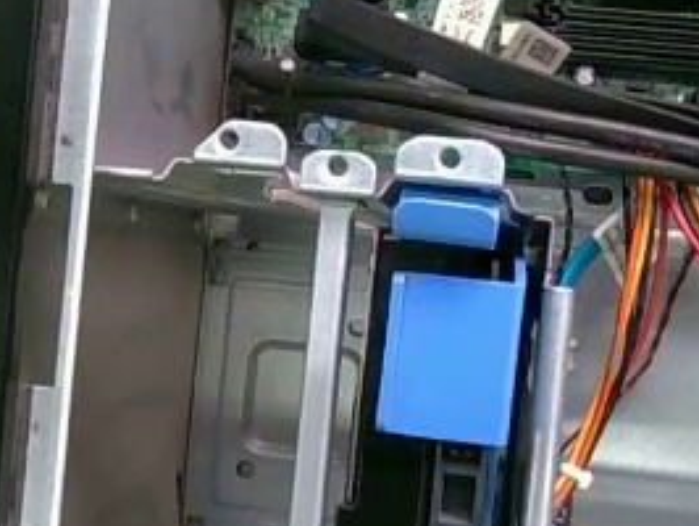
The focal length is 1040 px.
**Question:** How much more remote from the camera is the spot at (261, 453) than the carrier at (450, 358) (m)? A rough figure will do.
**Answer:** ~0.16 meters

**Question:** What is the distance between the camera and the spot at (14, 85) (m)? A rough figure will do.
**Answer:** ~0.16 meters

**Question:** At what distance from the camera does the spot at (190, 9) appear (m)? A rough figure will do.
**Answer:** ~0.28 meters

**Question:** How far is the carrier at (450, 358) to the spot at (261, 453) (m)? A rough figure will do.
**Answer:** ~0.17 meters

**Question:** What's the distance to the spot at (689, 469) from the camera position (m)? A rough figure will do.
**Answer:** ~0.31 meters

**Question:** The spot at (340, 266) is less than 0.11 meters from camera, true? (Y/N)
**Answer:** N

